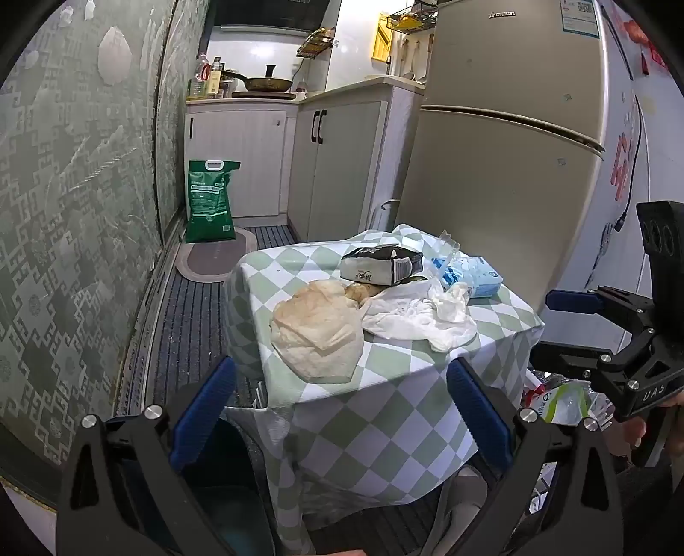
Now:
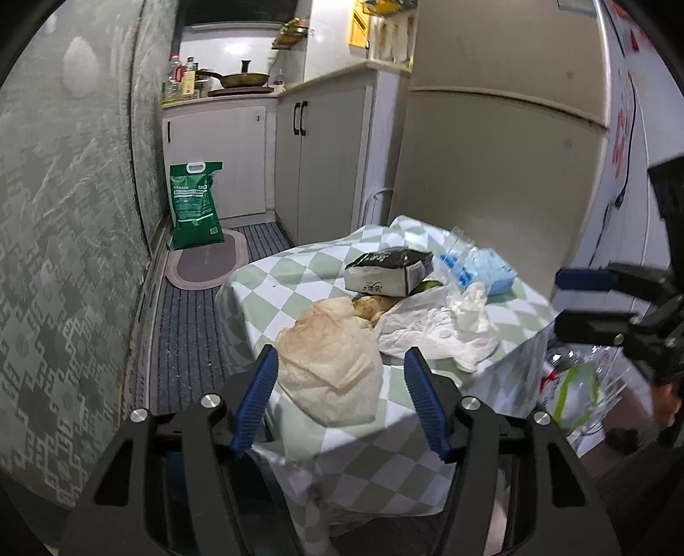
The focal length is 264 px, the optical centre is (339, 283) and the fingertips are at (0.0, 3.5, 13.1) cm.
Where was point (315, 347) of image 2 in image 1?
[306, 314]
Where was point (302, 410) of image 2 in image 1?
[288, 366]
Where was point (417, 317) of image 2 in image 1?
[401, 304]
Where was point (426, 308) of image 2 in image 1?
[410, 297]
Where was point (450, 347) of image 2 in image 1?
[427, 331]
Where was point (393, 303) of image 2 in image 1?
[379, 290]
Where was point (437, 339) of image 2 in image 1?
[416, 324]
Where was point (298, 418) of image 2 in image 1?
[284, 374]
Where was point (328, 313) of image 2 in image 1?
[321, 290]
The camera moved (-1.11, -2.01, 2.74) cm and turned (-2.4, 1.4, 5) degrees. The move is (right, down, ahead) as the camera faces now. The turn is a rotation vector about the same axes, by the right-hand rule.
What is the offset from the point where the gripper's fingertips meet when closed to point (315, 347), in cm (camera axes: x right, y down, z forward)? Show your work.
Same point in image 1: (306, 314)
Lens distortion: small
Without the rotation = (306, 314) rotated by (2.4, -1.4, -5) degrees = (302, 306)
Parallax in y = 306 − 347 = -41 px
Pixels from centre = 306 − 283 = 23 px
Depth = (focal length × move down − pixels from centre × move ahead) ÷ parallax = (264 × (-2.01) − 23 × 2.74) ÷ (-41) = (-530.64 − 63.02) ÷ (-41) = -593.66 ÷ (-41) = 14.5 cm
Right of the camera = (x − centre x) × depth ÷ focal length = (315 − 339) × 14.5 ÷ 264 = -1.3 cm
Down from the camera = (y − centre y) × depth ÷ focal length = (347 − 283) × 14.5 ÷ 264 = 3.5 cm
From the fingertips = (right, down, depth) − fingertips = (-1.3, 3.5, 14.5) − (0.0, 3.5, 13.1) = (-1.3, 0.0, 1.4) cm
Between the fingers? maybe
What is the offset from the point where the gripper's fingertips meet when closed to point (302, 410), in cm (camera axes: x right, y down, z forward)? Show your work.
Same point in image 1: (288, 366)
Lens distortion: too large to triangulate
Depth by eye ≈ 12.7 cm
Right of the camera ≈ -1.9 cm
Down from the camera ≈ 6.7 cm
From the fingertips = (right, down, depth) − fingertips = (-1.9, 6.7, 12.7) − (0.0, 3.5, 13.1) = (-1.9, 3.2, -0.4) cm
Between the fingers? no
